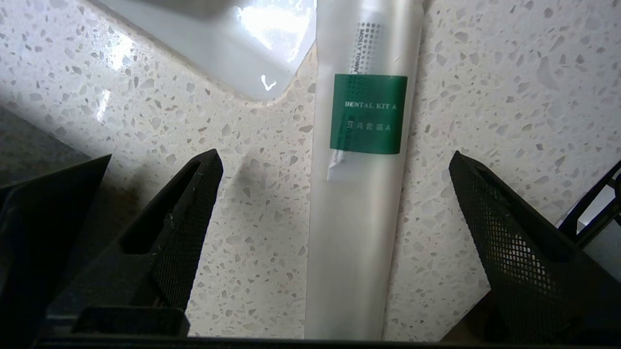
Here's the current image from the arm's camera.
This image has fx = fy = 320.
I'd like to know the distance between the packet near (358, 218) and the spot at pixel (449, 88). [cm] Around 6.2 centimeters.
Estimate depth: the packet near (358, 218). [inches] The packet near (358, 218) sits about 5.0 inches away.
